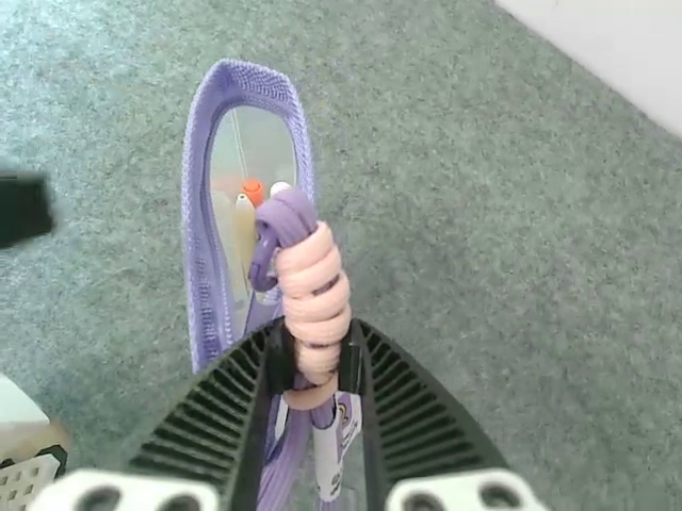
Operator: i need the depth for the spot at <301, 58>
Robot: Approximately 41.1 centimeters.
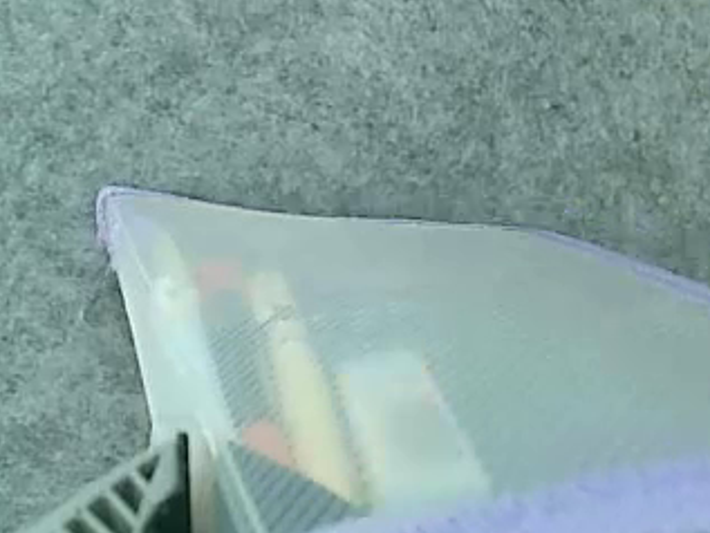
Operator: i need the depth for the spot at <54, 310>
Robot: Approximately 26.8 centimeters.
